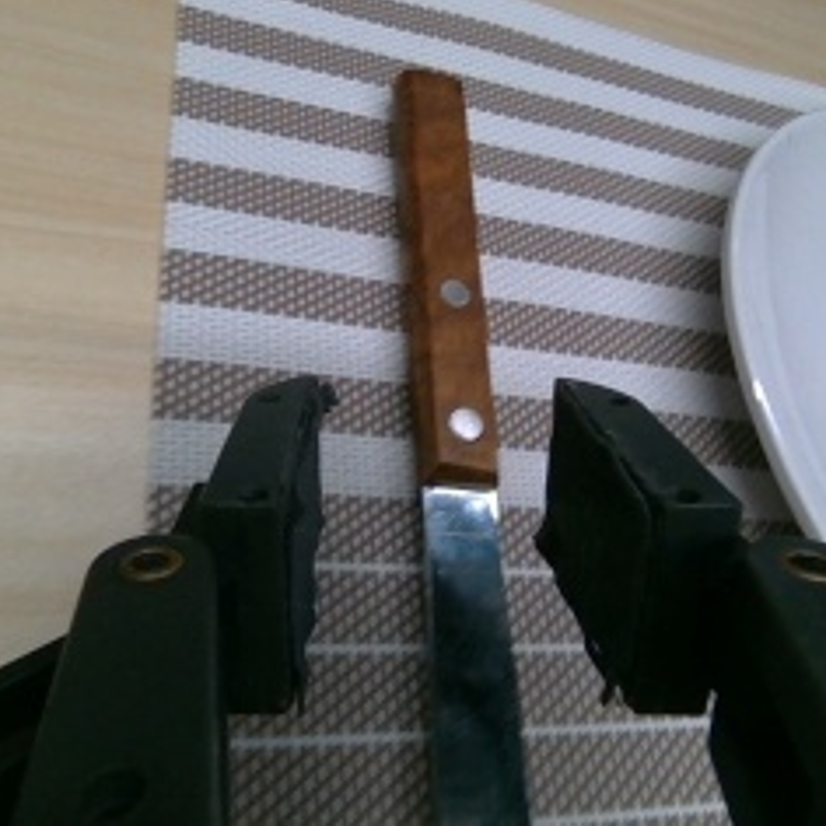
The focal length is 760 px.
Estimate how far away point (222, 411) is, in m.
0.128
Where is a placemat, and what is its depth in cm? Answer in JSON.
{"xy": [617, 124], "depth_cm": 20.1}
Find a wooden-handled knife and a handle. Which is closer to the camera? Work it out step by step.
Wooden-handled knife: at (481, 792), depth ≈ 10.8 cm
Handle: at (432, 169), depth ≈ 15.7 cm
Compare the depths: 10.8 < 15.7
Answer: wooden-handled knife
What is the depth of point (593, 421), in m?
0.091
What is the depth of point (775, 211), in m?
0.182
